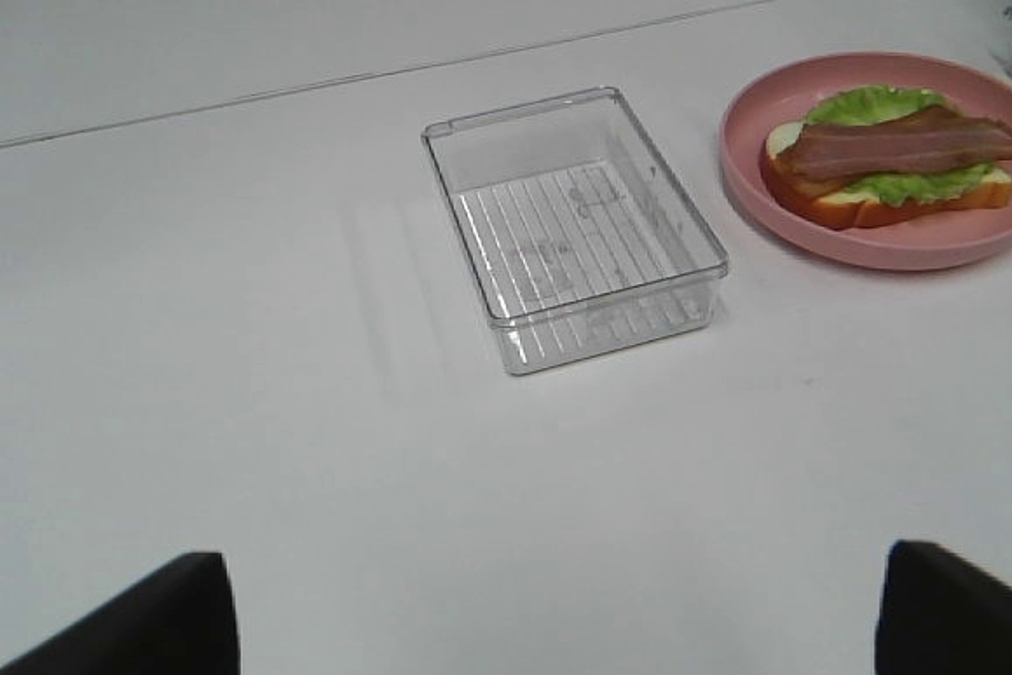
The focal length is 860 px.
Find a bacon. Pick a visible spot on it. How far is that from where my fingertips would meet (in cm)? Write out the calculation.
Where the fingertips would meet: at (554, 606), depth ≈ 12.1 cm
Bacon: at (932, 140), depth ≈ 53.6 cm
Forward = object depth - fingertip depth = 53.6 - 12.1 = 41.5 cm
Right of the fingertips ≈ 23.3 cm
Down from the fingertips ≈ -18.0 cm
Straight-line distance = √(forward² + right² + down²) = √(41.5² + 23.3² + (-18.0)²) = 50.9 cm
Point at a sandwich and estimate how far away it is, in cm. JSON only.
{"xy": [882, 156], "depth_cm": 53.2}
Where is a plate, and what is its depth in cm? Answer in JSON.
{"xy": [948, 239], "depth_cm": 52.1}
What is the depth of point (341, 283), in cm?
52.9
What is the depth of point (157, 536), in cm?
41.7
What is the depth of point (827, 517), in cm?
40.8
